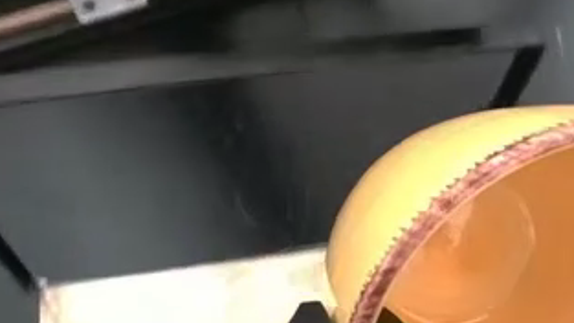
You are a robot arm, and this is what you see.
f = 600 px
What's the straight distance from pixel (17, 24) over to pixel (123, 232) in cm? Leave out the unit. 18.7
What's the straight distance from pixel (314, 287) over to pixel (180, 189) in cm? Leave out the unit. 12.1
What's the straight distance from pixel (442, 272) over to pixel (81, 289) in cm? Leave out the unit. 19.8
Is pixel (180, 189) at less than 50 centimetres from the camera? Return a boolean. true
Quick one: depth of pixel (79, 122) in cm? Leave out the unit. 39.6
